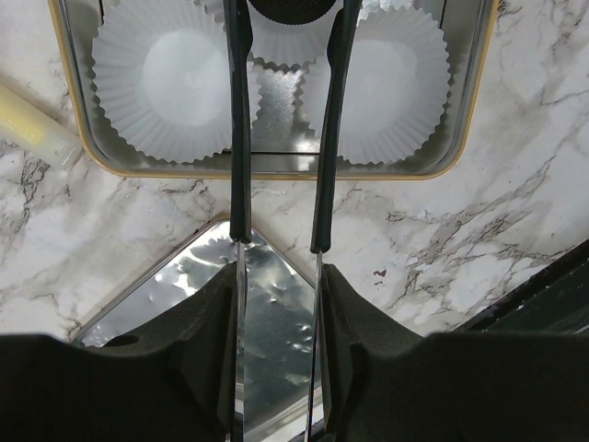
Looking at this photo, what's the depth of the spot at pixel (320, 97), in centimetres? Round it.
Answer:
19
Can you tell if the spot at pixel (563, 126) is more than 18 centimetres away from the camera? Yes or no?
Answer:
Yes.
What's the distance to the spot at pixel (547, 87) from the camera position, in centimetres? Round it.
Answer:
22
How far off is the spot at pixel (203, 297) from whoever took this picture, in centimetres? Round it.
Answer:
10
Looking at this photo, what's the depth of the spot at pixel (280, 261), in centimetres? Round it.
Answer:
26
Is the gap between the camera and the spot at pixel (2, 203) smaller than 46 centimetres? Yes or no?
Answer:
Yes.
